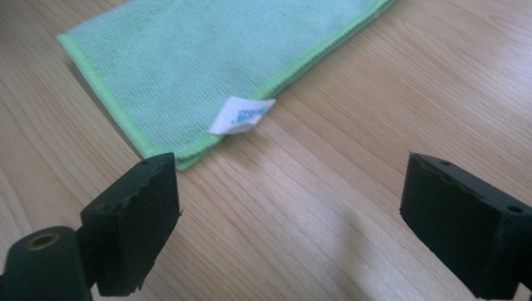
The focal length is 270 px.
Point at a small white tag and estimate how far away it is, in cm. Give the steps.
Pixel: (242, 112)
Edges: (242, 98), (242, 132)
Apparent size = 132 − 98 = 34 px
True size ≈ 1.8 cm
Distance from the camera = focal length × true size / apparent size = 270 × 1.8 / 34 = 14.3 cm
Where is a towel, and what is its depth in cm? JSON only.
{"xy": [168, 55], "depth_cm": 16.6}
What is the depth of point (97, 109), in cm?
15.7
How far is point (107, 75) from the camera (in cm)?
15.2
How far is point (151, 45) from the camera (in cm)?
16.8
